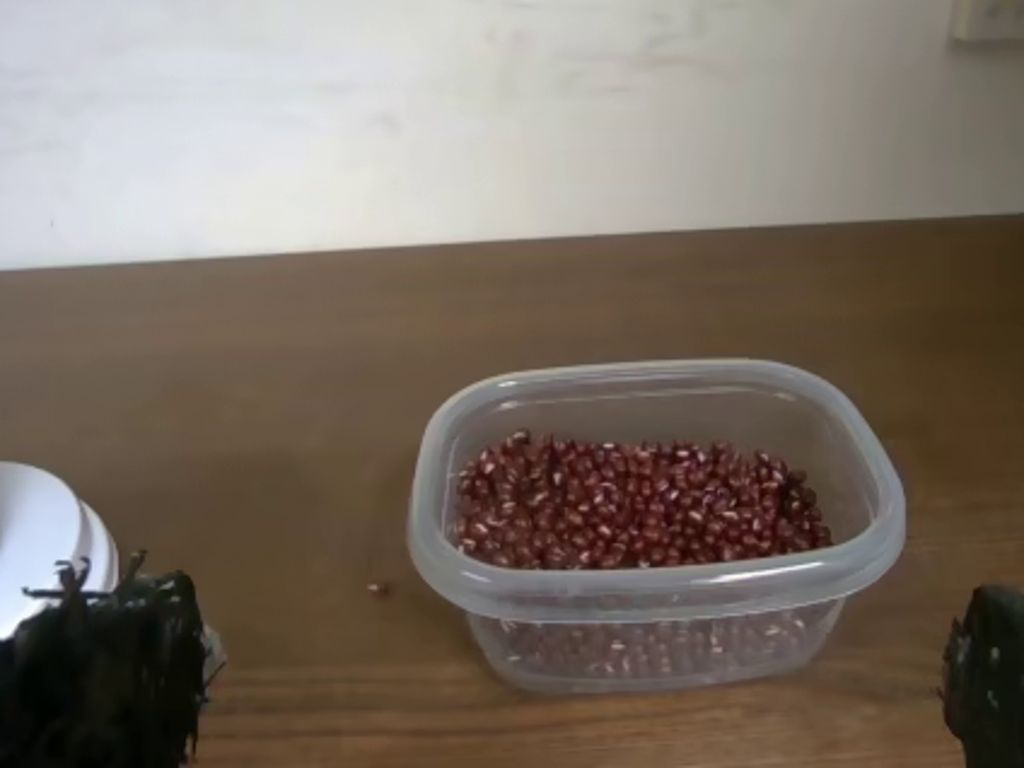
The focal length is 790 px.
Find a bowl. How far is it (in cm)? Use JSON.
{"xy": [624, 631], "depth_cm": 24.4}
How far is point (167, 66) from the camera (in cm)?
54.6
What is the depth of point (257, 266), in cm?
59.9
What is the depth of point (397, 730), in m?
0.264
